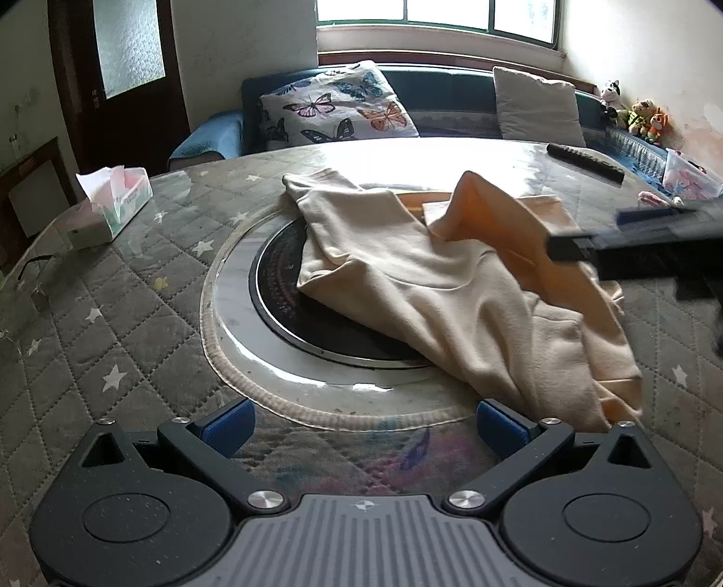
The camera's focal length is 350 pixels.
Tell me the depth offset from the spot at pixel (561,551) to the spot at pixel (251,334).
20.2 cm
